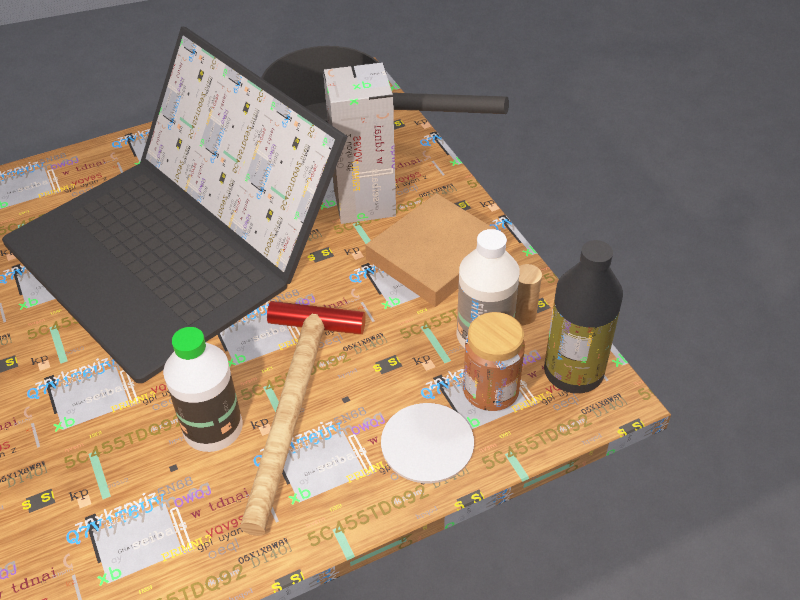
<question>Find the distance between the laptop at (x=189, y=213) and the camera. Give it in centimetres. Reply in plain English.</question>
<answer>Seen from the camera, the laptop at (x=189, y=213) lies at a depth of 121.3 cm.</answer>
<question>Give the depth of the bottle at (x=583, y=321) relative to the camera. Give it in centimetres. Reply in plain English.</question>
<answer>Looking through the camera, the bottle at (x=583, y=321) is about 94.2 cm away.</answer>
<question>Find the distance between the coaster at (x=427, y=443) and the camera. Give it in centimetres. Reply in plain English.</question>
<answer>From the viewpoint of this photo, the coaster at (x=427, y=443) is 98.4 cm away.</answer>
